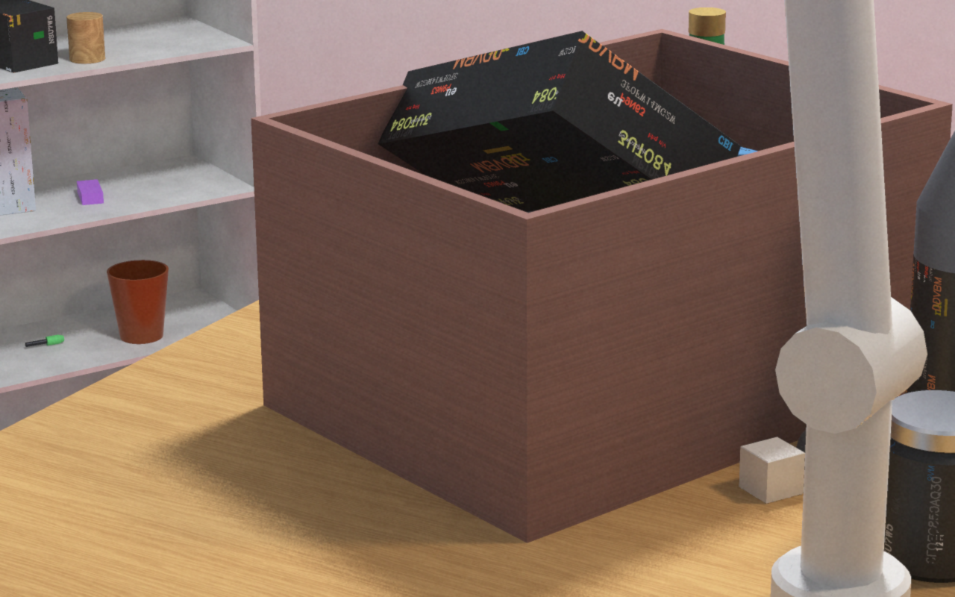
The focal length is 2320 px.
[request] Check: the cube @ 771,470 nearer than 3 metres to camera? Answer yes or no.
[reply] yes
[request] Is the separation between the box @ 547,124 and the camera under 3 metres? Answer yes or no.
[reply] yes
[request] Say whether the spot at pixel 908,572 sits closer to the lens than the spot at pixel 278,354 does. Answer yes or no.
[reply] yes
